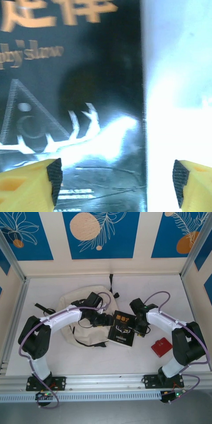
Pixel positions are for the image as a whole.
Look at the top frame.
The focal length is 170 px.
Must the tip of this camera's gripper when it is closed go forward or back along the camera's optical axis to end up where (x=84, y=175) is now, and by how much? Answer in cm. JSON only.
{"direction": "forward", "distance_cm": 3.4}

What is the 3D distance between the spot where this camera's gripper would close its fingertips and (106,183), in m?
0.045

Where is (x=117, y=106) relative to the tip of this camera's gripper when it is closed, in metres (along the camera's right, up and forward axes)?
(0.001, 0.033, 0.015)

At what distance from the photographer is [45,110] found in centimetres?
11.1

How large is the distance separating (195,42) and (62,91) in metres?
0.081

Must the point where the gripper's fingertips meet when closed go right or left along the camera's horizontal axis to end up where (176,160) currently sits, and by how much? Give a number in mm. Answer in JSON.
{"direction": "right", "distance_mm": 31}

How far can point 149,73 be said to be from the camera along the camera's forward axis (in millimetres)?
106

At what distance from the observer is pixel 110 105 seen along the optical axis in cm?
10.8

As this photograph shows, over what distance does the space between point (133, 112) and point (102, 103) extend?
0.069 feet

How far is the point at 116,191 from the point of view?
0.440 feet

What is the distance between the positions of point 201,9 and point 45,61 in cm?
8.8

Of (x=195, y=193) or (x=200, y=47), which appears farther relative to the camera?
(x=200, y=47)

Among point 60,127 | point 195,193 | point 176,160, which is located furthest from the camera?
point 60,127

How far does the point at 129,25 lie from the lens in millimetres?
93

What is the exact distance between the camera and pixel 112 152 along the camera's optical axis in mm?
121

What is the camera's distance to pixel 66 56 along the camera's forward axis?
0.098m

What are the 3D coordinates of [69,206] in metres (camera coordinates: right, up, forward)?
(-0.029, -0.081, 0.141)

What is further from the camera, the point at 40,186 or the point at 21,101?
the point at 21,101

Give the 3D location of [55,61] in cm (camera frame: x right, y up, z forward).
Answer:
(-2.8, 2.5, 9.9)

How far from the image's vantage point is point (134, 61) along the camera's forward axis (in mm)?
100

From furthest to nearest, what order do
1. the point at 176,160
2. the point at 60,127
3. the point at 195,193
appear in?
the point at 60,127, the point at 176,160, the point at 195,193

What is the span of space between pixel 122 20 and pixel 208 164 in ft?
0.385

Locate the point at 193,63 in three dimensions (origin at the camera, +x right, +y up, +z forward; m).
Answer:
(0.050, 0.024, 0.097)

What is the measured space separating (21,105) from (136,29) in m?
0.082

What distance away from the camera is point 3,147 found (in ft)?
0.405

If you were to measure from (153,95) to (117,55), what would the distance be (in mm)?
35

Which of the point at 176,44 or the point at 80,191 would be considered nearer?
the point at 176,44
